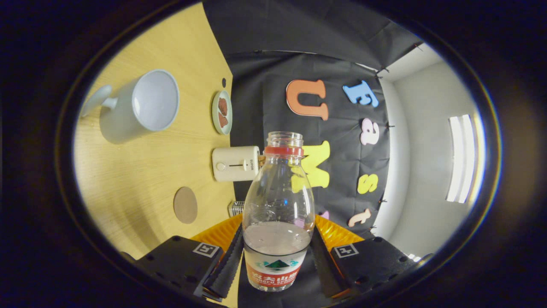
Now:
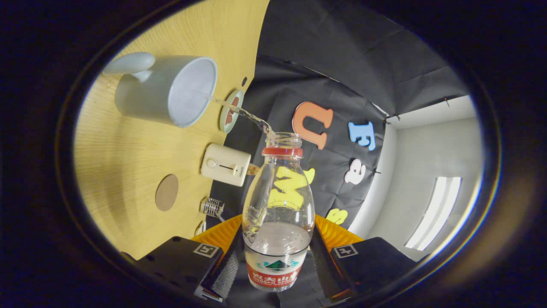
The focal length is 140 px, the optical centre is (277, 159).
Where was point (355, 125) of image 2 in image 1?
[350, 88]
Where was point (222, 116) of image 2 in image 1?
[215, 120]
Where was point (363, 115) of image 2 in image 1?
[353, 76]
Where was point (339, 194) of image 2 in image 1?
[362, 159]
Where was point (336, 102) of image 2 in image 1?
[322, 72]
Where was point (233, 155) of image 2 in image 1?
[239, 152]
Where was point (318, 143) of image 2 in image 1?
[321, 115]
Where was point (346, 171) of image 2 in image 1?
[360, 134]
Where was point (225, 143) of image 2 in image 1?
[231, 145]
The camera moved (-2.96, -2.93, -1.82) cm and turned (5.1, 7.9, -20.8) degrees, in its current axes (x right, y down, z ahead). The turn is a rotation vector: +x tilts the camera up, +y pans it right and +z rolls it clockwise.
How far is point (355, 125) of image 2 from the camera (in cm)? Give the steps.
Match in image 1: (350, 88)
Lens distortion: too large to triangulate
Depth by eye ~ 103.4 cm
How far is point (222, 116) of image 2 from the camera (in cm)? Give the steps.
Match in image 1: (215, 120)
Lens distortion: too large to triangulate
Depth by eye ~ 44.6 cm
